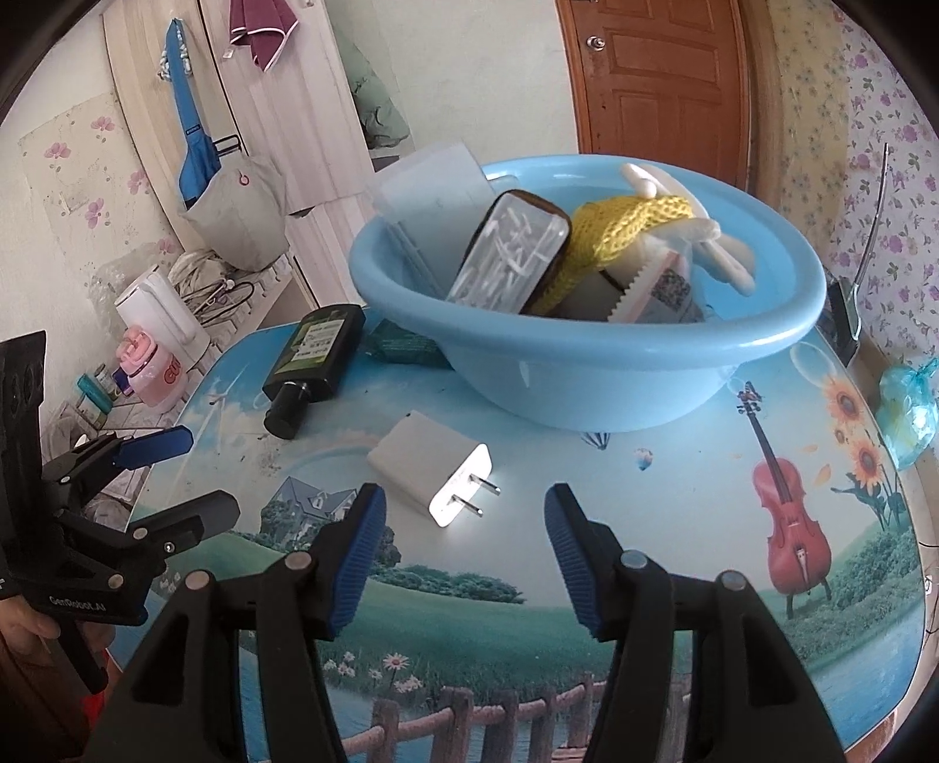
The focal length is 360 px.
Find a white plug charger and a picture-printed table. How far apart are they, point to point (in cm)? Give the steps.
White plug charger: at (432, 466), depth ≈ 15.0 cm
Picture-printed table: at (674, 487), depth ≈ 14.4 cm
Gap across the image ≈ 11.2 cm
Depth gap = 15.0 - 14.4 = 0.6 cm
Total distance = √(gap across the image² + depth gap²) = √(11.2² + 0.6²) = 11.2 cm
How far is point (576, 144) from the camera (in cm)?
117.3
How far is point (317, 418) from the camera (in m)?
0.222
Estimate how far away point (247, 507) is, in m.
0.183
